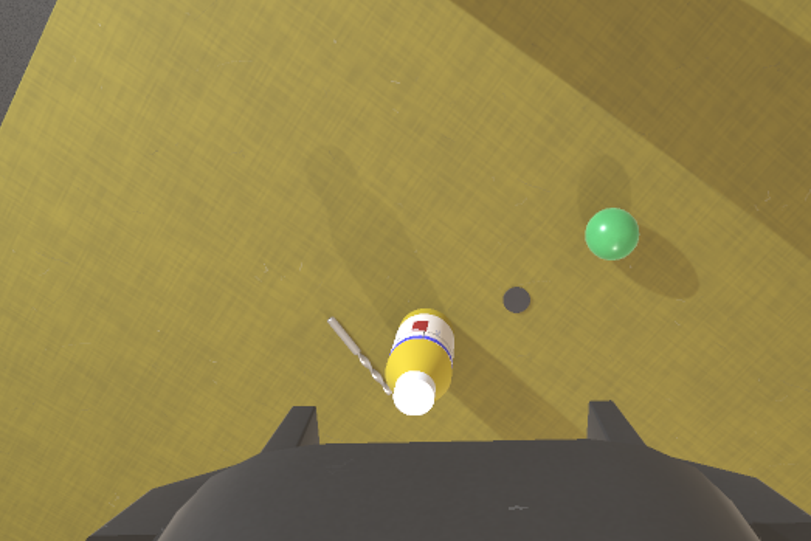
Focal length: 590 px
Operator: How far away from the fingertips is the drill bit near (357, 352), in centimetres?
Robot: ~41.3 centimetres
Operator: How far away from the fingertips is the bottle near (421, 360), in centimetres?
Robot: ~30.7 centimetres
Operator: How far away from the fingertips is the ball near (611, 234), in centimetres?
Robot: ~35.7 centimetres
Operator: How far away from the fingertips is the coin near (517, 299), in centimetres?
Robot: ~39.2 centimetres
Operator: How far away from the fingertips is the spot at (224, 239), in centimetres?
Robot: ~43.8 centimetres
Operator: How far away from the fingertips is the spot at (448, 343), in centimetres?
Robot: ~35.1 centimetres
